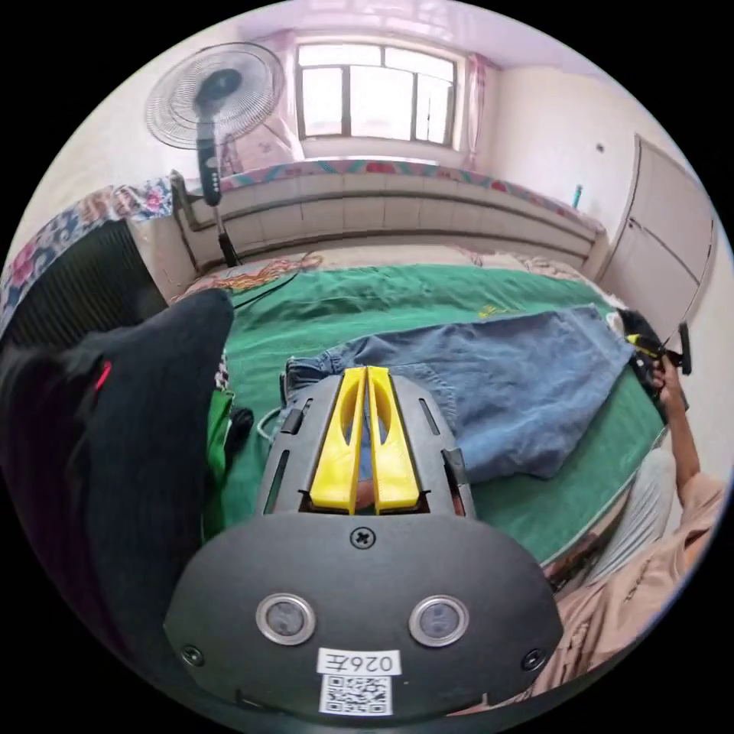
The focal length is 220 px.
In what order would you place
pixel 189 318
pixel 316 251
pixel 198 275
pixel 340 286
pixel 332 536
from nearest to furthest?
pixel 332 536
pixel 189 318
pixel 340 286
pixel 316 251
pixel 198 275

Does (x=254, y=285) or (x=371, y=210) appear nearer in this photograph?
(x=254, y=285)

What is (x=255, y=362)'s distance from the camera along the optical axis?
53.3cm

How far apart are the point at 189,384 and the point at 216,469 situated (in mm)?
112

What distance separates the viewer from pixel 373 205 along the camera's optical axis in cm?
128.6

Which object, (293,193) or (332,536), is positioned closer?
(332,536)

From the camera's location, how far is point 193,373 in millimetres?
205

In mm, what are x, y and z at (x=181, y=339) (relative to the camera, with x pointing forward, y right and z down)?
(205, -233, -42)

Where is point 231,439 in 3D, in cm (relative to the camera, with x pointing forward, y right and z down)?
(37.5, -28.1, 13.3)

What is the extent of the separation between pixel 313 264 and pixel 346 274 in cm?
22.7

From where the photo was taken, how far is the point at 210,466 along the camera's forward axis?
209 millimetres

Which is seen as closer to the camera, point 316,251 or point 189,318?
point 189,318

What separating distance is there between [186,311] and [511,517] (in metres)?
0.647

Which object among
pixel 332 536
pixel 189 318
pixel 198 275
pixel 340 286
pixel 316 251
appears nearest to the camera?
pixel 332 536

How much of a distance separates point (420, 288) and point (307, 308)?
15.61 inches

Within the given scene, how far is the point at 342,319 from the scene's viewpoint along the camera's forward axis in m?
0.636

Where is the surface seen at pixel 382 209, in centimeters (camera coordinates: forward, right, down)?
(132.7, 10.4, -121.8)

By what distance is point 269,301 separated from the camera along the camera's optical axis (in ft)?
2.185

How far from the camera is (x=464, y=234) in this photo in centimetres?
157.6

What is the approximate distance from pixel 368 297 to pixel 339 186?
3.723 ft

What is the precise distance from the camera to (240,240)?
1.242 metres

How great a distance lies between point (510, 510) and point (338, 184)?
1813 millimetres

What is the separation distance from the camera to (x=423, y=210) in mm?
1369
